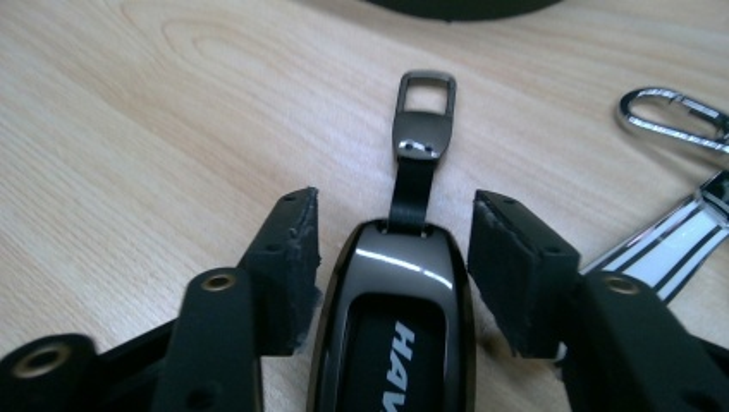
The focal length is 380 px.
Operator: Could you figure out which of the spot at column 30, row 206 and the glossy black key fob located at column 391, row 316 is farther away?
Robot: the spot at column 30, row 206
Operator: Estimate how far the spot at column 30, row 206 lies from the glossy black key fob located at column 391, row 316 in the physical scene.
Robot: 140 mm
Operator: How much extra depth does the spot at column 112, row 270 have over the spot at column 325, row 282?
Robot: 22 mm
